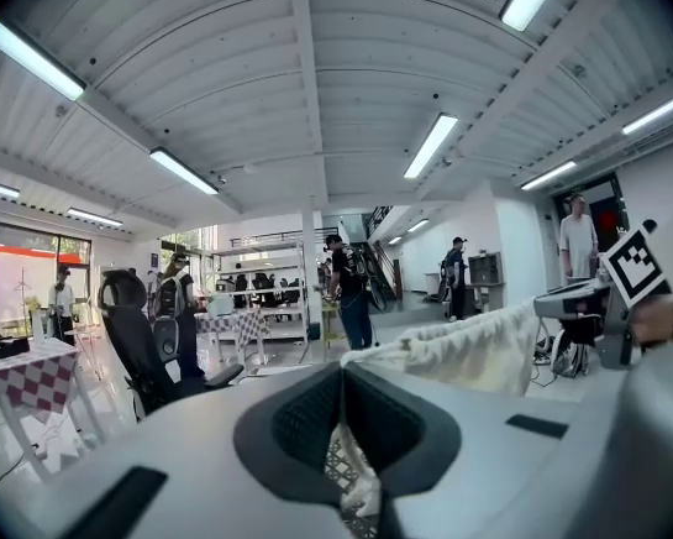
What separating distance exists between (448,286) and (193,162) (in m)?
4.701

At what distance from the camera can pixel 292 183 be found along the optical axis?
316.2 centimetres

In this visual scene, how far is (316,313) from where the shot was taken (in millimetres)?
3641

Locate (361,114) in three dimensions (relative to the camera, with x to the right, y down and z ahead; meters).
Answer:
(0.275, -1.774, 1.758)

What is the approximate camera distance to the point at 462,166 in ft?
8.950

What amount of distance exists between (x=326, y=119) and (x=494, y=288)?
4007mm

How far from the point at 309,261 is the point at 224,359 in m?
2.366

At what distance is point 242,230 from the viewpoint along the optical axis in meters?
4.656

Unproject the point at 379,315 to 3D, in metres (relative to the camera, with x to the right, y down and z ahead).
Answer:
(0.925, 0.996, 3.858)

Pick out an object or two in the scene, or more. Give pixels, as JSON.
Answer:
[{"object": "bag", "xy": [466, 344]}]

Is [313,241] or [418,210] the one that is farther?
[418,210]

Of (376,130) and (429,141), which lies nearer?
(429,141)

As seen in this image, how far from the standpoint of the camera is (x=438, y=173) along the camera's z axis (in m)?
2.850

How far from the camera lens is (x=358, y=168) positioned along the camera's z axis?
289.9 centimetres

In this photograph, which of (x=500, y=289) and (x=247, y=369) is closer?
(x=247, y=369)

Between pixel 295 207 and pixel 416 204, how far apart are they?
270.0 cm

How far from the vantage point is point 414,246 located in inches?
232.98

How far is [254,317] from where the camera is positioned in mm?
2335
